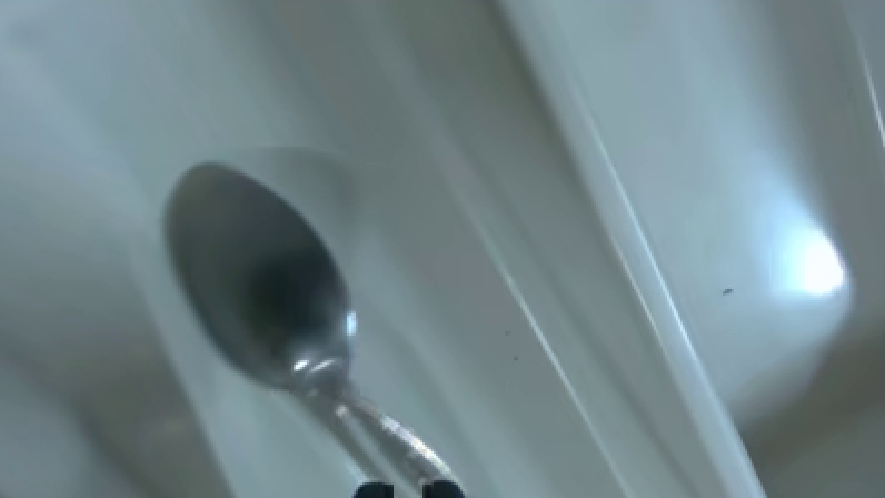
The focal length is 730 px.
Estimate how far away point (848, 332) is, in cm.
17.1
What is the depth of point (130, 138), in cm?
12.8
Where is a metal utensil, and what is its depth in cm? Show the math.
Position in the image: (259, 270)
Endpoints: (243, 370), (353, 308)
Size in the image = √((353 - 243)² + (370 - 308)²) = 126 px
Real size ≈ 2.6 cm
Depth = focal length · real size / size in the image = 730 · 2.6 / 126 = 15.1 cm
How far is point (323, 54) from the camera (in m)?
0.128
